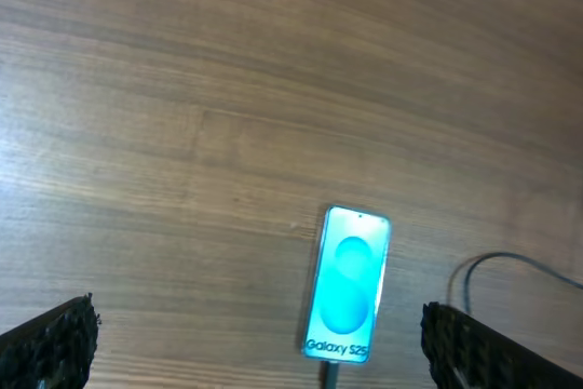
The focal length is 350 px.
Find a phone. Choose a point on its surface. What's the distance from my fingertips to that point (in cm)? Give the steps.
Where the fingertips would meet: pixel (263, 319), depth ≈ 9.5 cm
Phone: pixel (356, 231), depth ≈ 34.8 cm
Forward = object depth - fingertip depth = 34.8 - 9.5 = 25.3 cm
Right of the fingertips ≈ 9.0 cm
Down from the fingertips ≈ 0.2 cm
Straight-line distance = √(forward² + right² + down²) = √(25.3² + 9.0² + 0.2²) = 26.9 cm
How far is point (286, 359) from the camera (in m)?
0.327
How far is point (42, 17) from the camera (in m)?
0.295
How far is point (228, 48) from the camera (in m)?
0.337
